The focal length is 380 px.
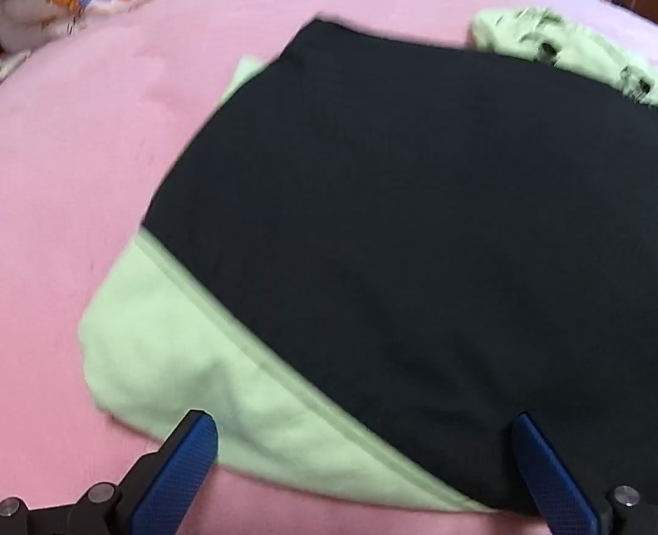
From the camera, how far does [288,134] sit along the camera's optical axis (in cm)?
17.1

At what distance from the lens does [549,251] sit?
12.9 centimetres

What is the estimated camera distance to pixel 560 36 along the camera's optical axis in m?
0.27

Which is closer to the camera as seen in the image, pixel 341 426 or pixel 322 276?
pixel 341 426

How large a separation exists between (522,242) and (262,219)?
0.331 ft

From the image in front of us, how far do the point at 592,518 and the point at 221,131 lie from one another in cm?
20.9

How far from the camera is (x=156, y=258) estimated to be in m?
0.14

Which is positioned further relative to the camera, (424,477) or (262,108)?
(262,108)

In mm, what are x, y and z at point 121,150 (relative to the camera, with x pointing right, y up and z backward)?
(-143, 84, -224)

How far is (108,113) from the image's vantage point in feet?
0.87

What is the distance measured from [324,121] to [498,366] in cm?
13.2

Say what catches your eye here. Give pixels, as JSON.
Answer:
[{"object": "pink bed", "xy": [23, 263]}]

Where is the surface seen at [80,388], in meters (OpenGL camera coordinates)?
(-0.107, -0.047, -0.129)

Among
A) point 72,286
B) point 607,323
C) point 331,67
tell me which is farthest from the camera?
point 331,67

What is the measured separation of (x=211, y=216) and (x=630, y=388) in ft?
0.58

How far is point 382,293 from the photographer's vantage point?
4.92 inches

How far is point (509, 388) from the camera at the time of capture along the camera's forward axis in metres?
0.11

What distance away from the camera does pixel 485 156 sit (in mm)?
155
